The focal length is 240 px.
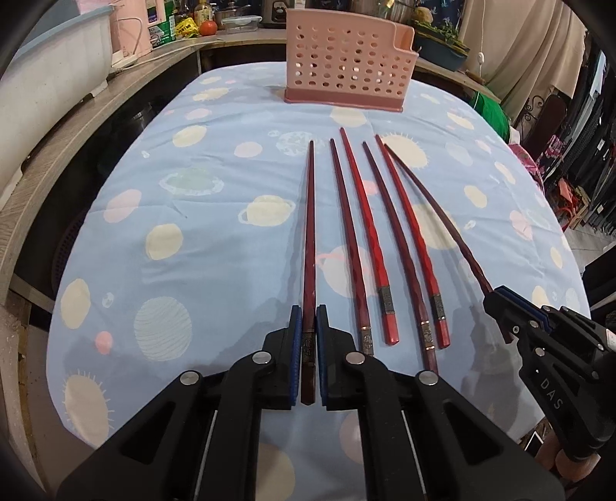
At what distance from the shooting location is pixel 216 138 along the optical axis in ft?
0.776

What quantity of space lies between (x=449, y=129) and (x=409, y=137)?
113 millimetres

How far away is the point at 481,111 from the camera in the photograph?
713 millimetres

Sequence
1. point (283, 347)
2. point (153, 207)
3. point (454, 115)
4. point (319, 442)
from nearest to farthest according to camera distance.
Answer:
point (283, 347), point (319, 442), point (153, 207), point (454, 115)

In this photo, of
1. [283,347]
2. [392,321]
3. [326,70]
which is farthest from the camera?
[326,70]

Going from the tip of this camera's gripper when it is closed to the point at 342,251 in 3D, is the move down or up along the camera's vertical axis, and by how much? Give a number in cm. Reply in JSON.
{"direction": "up", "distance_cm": 3.3}

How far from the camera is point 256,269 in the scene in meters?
0.161

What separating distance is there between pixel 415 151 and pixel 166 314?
303 mm

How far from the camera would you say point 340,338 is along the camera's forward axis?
0.299 feet

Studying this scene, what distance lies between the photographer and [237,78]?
1.158 ft

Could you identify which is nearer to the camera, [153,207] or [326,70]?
[153,207]

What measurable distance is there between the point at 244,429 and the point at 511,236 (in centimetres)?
29.6

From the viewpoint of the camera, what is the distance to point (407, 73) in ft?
0.825

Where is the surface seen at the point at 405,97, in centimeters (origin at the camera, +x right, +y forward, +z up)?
(18.3, 35.3, 28.8)

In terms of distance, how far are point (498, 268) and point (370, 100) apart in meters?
0.282

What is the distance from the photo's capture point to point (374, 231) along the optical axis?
0.181 metres

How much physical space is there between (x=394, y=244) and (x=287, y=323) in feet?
0.334

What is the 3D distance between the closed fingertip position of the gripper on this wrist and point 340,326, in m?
0.028

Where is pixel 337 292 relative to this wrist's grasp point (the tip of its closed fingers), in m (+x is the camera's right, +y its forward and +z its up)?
(0.019, 0.026, 0.006)

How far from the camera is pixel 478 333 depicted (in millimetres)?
143

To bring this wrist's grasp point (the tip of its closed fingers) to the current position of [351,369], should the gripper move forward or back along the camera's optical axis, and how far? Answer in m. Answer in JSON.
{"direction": "back", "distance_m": 0.060}

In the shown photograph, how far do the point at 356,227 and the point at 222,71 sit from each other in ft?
1.590

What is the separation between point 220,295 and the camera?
0.149 meters

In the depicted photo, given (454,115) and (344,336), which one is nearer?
(344,336)

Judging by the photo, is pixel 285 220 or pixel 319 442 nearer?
pixel 319 442

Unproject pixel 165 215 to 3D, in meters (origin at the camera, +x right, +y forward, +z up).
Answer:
(-0.125, 0.178, 0.030)

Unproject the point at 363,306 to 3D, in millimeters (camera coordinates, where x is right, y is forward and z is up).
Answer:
(36, 149, -37)
